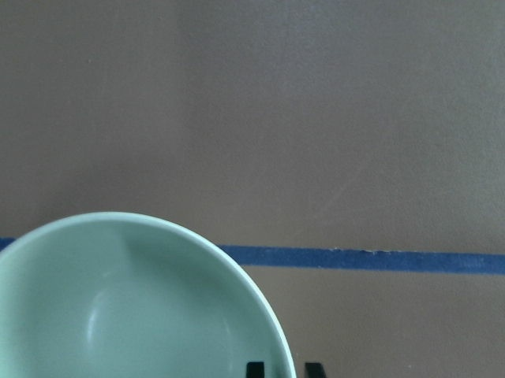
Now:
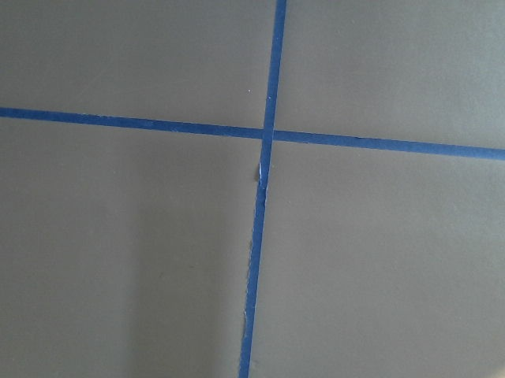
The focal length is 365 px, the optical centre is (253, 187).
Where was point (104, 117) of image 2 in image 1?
[380, 254]
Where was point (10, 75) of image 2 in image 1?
[178, 180]
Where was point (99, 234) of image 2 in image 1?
out of view
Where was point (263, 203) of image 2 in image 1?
out of view
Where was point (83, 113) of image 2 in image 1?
[334, 248]
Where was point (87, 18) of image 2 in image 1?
[328, 58]
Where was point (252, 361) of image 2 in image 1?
out of view
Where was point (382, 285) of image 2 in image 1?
out of view
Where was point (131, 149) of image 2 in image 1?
[442, 316]
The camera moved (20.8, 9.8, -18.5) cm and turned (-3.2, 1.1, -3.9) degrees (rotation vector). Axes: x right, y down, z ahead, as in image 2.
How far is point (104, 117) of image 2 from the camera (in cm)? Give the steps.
In image 1: (380, 254)
Lens distortion: small
Corrected for the turn = (380, 254) rotated by (3.2, -1.1, 3.9) degrees = (367, 241)
Disparity in x = 367 - 104 = 263 px
Pixels from centre = 367 - 253 = 114 px
Depth = (focal length · move right - pixels from centre · move ahead) / disparity = (365 · 20.8 - 114 · (-18.5)) / 263 = (7592 - (-2109)) / 263 = 9701 / 263 = 36.9 cm
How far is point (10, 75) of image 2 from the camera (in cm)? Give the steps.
In image 1: (178, 180)
Lens distortion: small
Corrected for the turn = (178, 180) rotated by (3.2, -1.1, 3.9) degrees = (172, 154)
Disparity in x = 172 - 10 = 162 px
Pixels from centre = 172 - 253 = -81 px
Depth = (focal length · move right - pixels from centre · move ahead) / disparity = (365 · 20.8 - (-81) · (-18.5)) / 162 = (7592 - 1498.5) / 162 = 6093.5 / 162 = 37.6 cm
